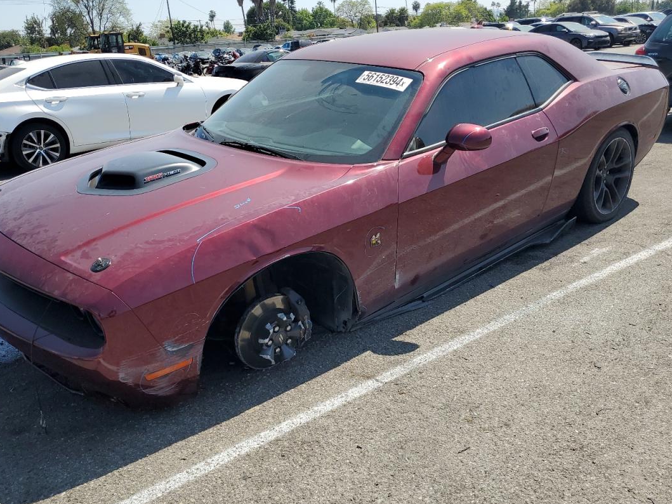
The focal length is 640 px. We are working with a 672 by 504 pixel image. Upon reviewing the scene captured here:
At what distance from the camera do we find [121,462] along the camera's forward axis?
2647mm

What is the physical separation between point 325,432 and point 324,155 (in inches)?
56.4

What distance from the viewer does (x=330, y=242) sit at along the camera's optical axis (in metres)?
3.08

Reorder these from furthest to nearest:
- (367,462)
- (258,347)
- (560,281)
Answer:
(560,281) > (258,347) > (367,462)

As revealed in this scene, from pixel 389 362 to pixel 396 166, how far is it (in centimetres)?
102

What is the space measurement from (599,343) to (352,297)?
1.36 metres

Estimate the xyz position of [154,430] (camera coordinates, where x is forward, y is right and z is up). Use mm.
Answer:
(2849, -805, -793)

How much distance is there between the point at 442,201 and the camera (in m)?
3.53

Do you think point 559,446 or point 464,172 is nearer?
point 559,446

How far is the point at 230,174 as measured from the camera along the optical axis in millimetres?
3253

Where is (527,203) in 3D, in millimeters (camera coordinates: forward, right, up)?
(4150, 1226, 312)

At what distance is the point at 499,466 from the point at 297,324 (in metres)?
1.16

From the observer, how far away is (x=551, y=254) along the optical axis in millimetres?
4679

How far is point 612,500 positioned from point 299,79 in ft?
9.60

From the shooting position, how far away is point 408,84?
11.8ft

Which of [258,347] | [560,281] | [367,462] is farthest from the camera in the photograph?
[560,281]

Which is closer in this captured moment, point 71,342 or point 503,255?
point 71,342

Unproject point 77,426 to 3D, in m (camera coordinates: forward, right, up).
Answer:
(2.89, -1.17, -0.79)

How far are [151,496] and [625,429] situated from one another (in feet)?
6.47

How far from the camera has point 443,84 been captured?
3.68 metres

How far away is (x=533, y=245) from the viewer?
4610mm

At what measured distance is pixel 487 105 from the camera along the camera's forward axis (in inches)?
154
